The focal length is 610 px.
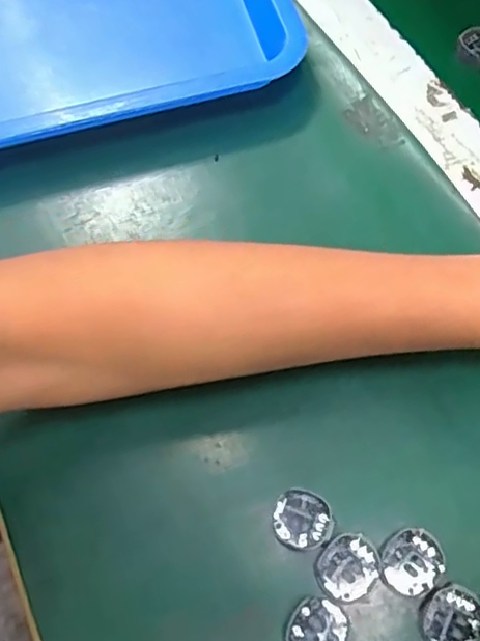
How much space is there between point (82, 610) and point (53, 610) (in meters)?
0.013

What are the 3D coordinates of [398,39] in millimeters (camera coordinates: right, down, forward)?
(113, -200, 413)

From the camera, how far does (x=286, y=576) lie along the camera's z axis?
0.915 ft

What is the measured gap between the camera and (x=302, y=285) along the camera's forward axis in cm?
25.5

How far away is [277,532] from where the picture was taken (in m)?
0.286

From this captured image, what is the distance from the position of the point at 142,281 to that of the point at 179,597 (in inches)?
5.70

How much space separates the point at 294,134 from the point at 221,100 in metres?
0.057

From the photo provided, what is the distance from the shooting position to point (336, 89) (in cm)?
39.2

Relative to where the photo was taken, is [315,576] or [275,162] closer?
[315,576]

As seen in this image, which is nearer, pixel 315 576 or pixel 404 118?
pixel 315 576

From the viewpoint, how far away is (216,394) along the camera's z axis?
0.322 m

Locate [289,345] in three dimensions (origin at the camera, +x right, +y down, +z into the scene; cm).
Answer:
(2.3, 1.0, 26.6)

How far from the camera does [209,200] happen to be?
38.2 cm

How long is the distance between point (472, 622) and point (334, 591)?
59 millimetres

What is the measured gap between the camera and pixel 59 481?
311 mm

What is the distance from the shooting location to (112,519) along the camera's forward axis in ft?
0.999

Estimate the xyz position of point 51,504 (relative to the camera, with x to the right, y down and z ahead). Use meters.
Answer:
(-0.089, 0.086, 0.308)

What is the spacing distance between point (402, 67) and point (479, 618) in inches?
12.98

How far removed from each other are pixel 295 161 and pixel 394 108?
0.075 meters

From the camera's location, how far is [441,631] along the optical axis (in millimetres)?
263
